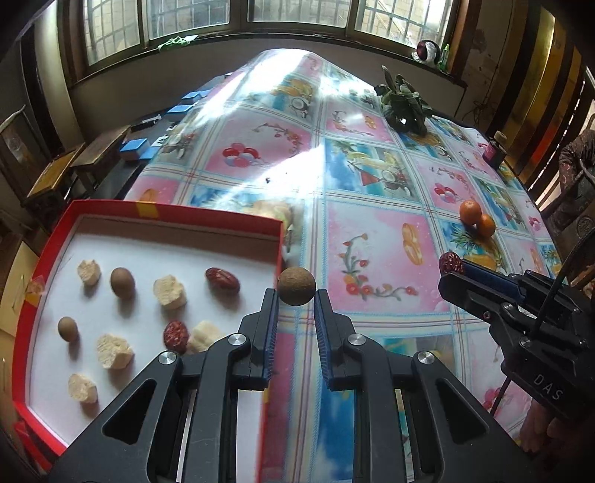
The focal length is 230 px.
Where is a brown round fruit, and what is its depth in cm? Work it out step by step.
Position in the image: (296, 284)
Edge pixels: (276, 287), (315, 285)
Size in pixels = sqrt((315 - 276)^2 + (287 - 285)^2) = 39 px
True size: about 2.1 cm
Depth = focal length * true size / size in pixels = 230 * 2.1 / 39 = 12.4 cm
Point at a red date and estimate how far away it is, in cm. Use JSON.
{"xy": [219, 279], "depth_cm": 16.6}
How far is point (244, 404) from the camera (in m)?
0.128
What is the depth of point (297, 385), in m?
0.144
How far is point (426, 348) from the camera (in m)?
0.162
